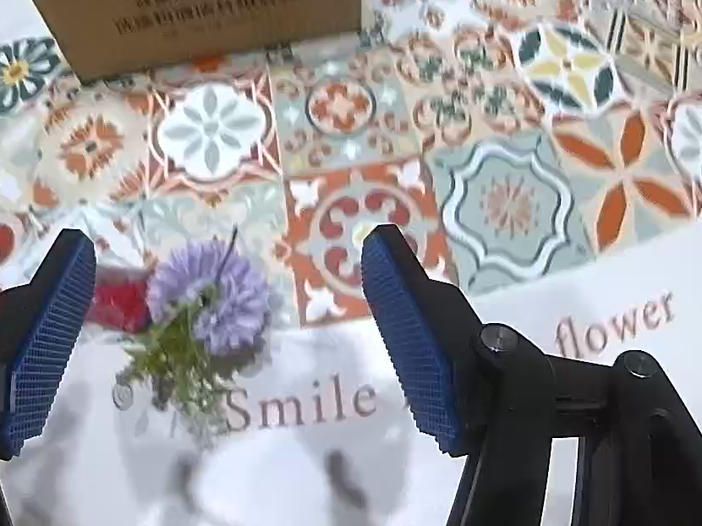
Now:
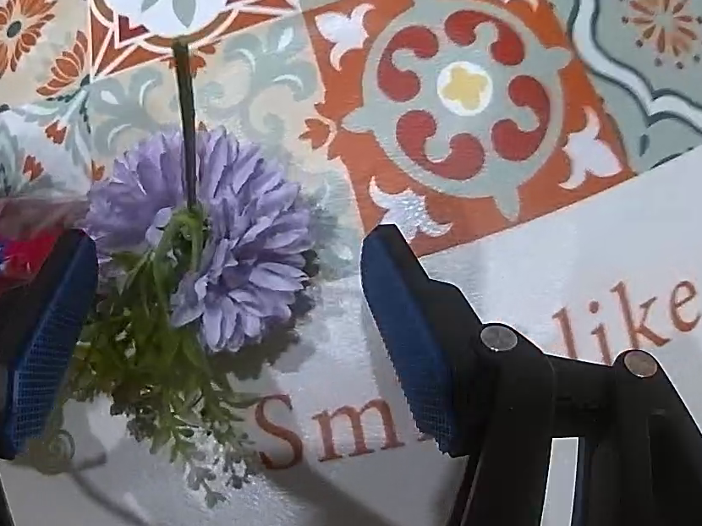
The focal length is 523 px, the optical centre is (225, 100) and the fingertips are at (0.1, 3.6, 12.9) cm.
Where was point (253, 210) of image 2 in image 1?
[241, 286]
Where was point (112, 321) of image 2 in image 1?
[163, 335]
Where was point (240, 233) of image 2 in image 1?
[234, 297]
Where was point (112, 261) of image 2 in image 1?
[166, 304]
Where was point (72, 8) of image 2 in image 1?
[136, 143]
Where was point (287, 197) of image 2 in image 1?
[259, 283]
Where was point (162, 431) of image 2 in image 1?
[176, 399]
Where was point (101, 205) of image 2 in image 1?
[162, 274]
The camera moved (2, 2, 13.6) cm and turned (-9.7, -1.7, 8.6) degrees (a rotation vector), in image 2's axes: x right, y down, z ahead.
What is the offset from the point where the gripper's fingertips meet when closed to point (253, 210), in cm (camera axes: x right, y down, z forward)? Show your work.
Same point in image 1: (241, 286)
Lens distortion: too large to triangulate
Depth ≈ 13.4 cm
Right of the camera = (x - centre x) × depth / focal length = (253 - 225) × 13.4 / 523 = 0.7 cm
Down from the camera = (y - centre y) × depth / focal length = (210 - 100) × 13.4 / 523 = 2.8 cm
Offset = (right, down, depth) - fingertips = (0.7, 2.8, 13.4) - (0.1, 3.6, 12.9) = (0.6, -0.8, 0.5) cm
Between the fingers? maybe
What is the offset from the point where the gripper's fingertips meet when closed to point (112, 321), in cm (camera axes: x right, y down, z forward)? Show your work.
Same point in image 1: (163, 335)
Lens distortion: noticeable, but triangulation still works here
With the camera's turn undone = (163, 335) rotated by (9.7, 1.7, -8.6) degrees = (209, 240)
Parallax in x = 209 - 112 = 97 px
Pixels from centre = 209 - 225 = -16 px
Depth = (focal length × move right - pixels from centre × move ahead) / parallax = (523 × 2 - (-16) × 13.6) / 97 = (1046 - (-217.6)) / 97 = 1263.6 / 97 = 13.0 cm
Right of the camera ≈ -3.1 cm
Down from the camera ≈ 6.0 cm
Offset = (right, down, depth) - fingertips = (-3.1, 6.0, 13.0) - (0.1, 3.6, 12.9) = (-3.2, 2.4, 0.1) cm
Between the fingers? no
